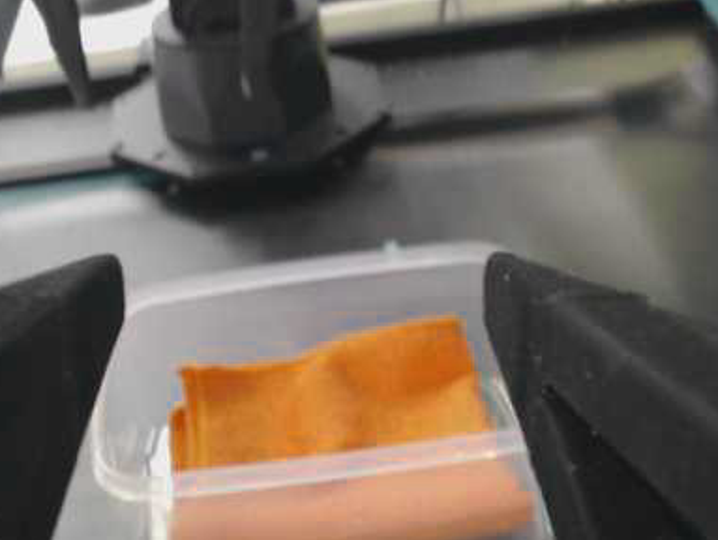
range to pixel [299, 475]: 19 inches
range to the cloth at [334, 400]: 22 inches
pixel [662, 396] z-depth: 4 inches
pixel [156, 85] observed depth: 32 inches
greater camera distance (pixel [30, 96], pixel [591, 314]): pixel [30, 96]
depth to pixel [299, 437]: 21 inches
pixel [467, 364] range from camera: 23 inches
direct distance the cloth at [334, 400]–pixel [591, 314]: 17 inches
